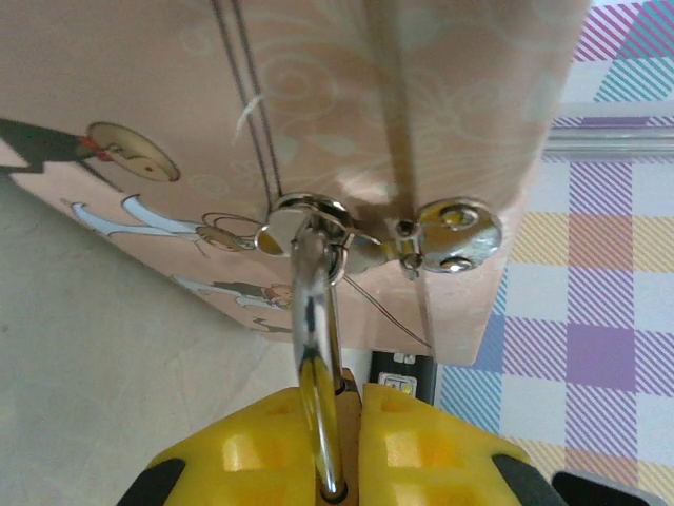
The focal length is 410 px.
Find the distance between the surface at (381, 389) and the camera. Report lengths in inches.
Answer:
3.4 inches.
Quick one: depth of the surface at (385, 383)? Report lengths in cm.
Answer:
44.4 centimetres.
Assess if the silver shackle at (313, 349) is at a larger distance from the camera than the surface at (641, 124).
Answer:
No.
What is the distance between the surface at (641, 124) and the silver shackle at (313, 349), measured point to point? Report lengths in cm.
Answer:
77.7 centimetres.
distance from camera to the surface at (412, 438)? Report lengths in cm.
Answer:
7.1 centimetres.
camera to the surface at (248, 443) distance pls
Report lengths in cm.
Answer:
7.1 centimetres.
